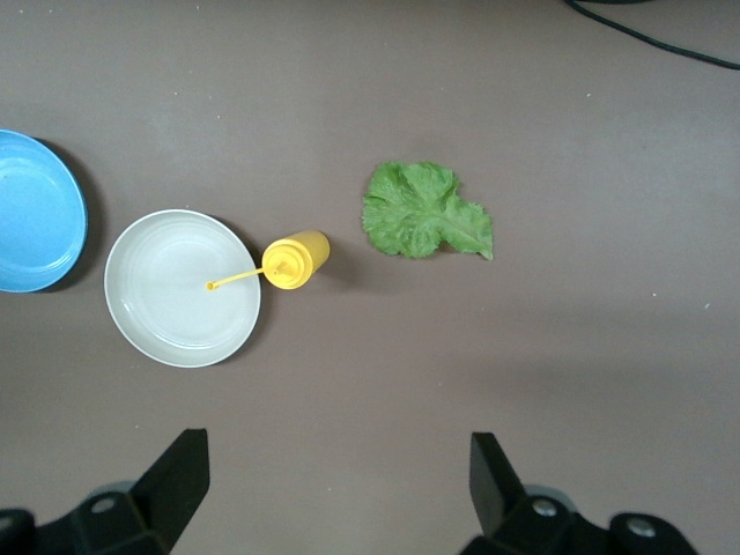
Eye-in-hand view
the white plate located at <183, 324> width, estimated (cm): 19.7
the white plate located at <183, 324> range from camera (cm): 57.3
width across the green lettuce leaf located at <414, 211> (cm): 14.2
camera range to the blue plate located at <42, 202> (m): 0.553
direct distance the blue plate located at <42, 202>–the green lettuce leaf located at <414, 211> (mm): 462
